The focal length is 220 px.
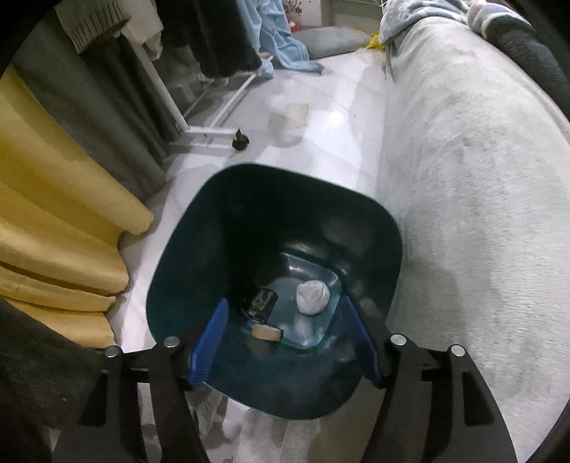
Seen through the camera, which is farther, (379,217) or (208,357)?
(379,217)

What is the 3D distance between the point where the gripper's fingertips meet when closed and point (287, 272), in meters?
0.33

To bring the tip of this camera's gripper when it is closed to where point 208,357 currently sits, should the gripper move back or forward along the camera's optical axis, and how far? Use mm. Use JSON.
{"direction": "back", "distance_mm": 50}

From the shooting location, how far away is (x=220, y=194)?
252mm

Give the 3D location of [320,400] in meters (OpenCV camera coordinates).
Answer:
(0.035, 0.160, 0.172)

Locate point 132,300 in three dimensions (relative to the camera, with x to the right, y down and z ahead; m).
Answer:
(-0.442, 0.176, 0.504)

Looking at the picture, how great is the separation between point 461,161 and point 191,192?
0.62m

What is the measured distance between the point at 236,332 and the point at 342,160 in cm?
50.5

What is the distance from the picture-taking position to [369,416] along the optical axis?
10.1cm

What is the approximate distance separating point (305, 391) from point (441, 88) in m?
0.37

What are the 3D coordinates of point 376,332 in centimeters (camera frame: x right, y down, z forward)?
(3.8, 3.9, 8.0)

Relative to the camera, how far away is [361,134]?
1.935ft

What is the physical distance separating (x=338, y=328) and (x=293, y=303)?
0.11m

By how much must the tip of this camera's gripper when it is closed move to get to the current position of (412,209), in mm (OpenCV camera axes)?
(112, -63, 40)

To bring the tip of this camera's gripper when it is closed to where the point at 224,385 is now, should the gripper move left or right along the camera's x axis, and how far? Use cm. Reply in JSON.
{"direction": "left", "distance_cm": 6.0}

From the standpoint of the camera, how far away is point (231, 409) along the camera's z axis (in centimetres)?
37.7

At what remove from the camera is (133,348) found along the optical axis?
0.46 metres

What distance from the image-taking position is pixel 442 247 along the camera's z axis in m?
0.11

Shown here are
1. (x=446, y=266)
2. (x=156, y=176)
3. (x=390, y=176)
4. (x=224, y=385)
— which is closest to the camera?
(x=446, y=266)

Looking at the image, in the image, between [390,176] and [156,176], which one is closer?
[390,176]

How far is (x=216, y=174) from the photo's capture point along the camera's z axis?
0.23m

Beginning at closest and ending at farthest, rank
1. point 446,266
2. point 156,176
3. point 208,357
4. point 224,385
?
point 208,357 → point 446,266 → point 224,385 → point 156,176

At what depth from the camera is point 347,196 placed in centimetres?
21.2

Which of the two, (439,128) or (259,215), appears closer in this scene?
(439,128)

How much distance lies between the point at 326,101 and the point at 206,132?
42.9 centimetres

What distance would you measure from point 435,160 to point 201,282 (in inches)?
12.05

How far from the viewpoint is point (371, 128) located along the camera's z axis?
59.5cm
